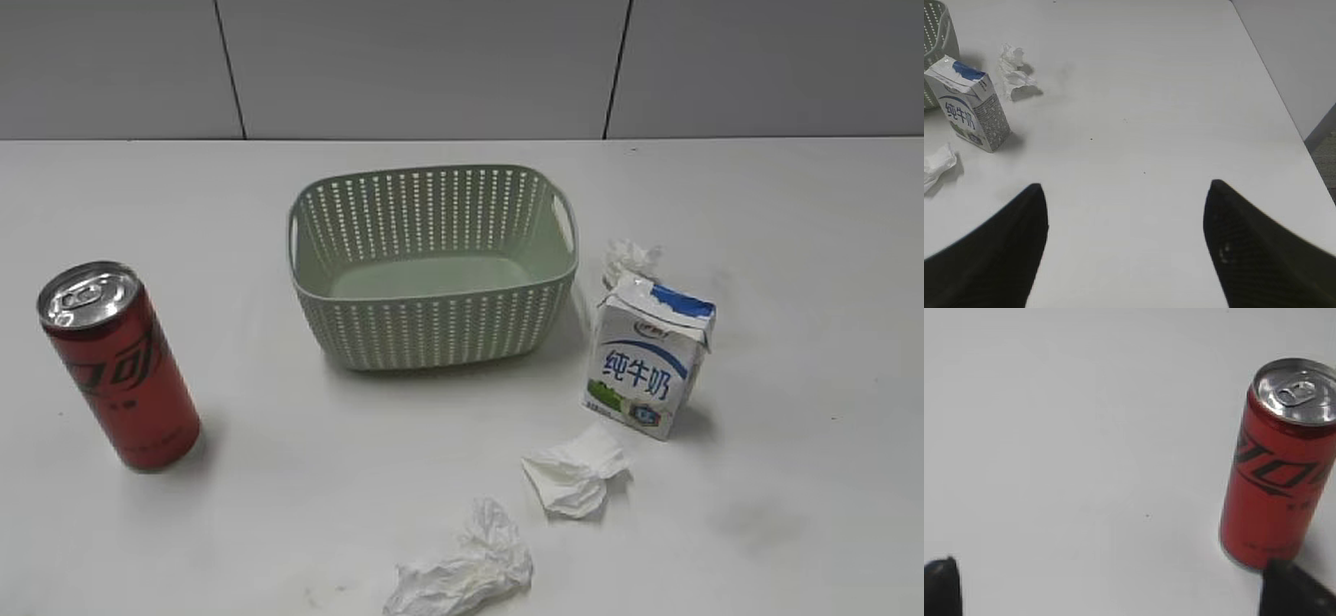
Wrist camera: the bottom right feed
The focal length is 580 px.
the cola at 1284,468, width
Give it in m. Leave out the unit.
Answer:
0.055
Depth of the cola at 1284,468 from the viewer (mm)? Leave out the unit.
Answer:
331
